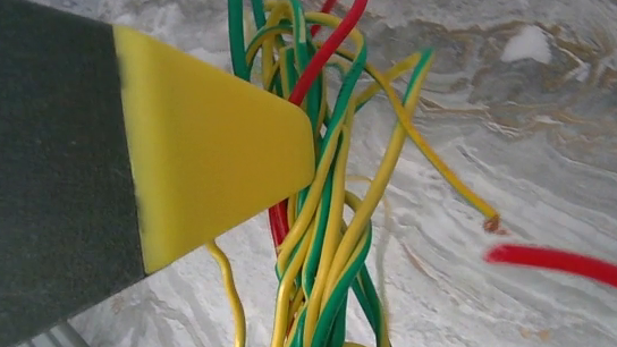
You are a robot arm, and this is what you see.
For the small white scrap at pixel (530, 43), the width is 0.7 in.
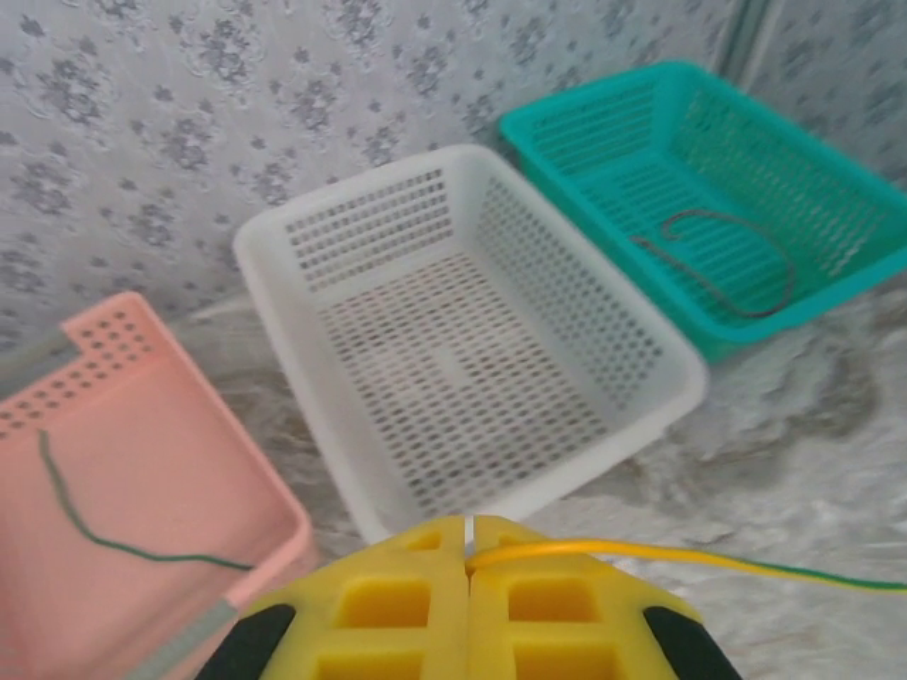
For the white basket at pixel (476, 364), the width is 10.5 in.
